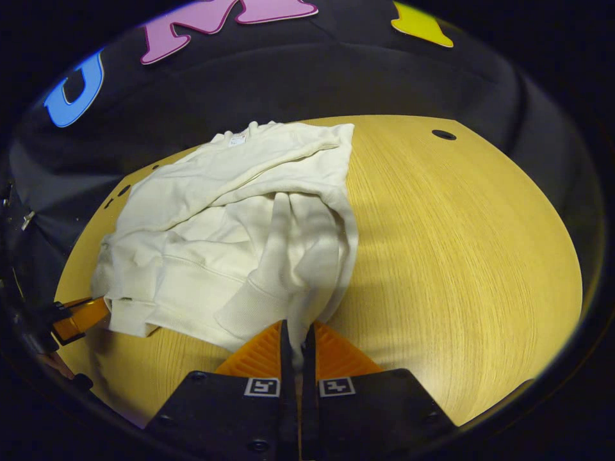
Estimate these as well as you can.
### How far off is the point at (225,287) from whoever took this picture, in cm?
16

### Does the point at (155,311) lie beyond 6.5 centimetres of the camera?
yes

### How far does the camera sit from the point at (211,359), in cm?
13

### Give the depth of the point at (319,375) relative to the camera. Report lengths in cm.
7

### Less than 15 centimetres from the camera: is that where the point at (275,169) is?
no

